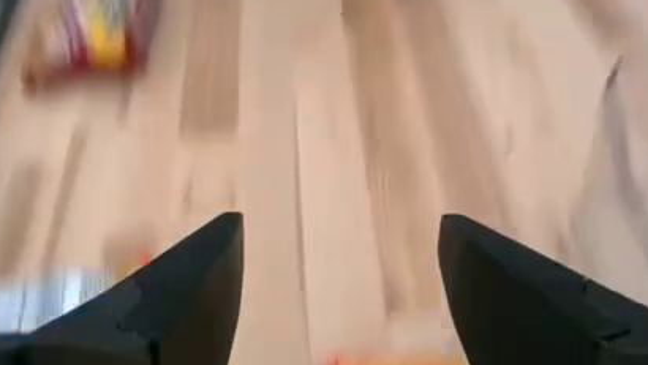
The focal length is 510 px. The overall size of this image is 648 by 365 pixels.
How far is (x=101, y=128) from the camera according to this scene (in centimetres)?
39.4

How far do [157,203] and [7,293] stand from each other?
0.110 m

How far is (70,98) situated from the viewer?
419mm

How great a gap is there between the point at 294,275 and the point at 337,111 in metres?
0.128

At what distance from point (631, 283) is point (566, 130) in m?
0.104

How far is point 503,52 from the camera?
37.9 centimetres

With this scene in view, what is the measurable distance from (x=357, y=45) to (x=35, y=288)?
290 mm

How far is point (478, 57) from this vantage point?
380 millimetres

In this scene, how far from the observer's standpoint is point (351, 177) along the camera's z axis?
13.37 inches

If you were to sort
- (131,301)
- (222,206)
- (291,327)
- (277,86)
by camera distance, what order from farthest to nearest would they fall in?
(277,86)
(222,206)
(291,327)
(131,301)

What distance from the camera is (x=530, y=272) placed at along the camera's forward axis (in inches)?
3.13

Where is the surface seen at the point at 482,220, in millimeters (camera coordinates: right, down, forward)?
(94, 22, 312)

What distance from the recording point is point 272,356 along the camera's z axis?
0.931 ft

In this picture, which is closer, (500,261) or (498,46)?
(500,261)

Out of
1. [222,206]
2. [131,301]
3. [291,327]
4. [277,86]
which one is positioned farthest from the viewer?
[277,86]

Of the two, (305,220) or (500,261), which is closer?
(500,261)

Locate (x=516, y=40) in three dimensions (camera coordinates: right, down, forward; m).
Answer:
(0.143, -0.107, 0.384)

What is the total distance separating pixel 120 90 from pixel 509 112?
0.998ft

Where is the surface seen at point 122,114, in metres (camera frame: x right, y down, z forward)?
(-0.162, -0.055, 0.400)

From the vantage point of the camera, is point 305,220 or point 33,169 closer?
point 305,220

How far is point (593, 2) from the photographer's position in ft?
1.289

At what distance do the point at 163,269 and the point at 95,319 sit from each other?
1.6 cm

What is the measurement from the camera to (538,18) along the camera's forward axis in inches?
15.45
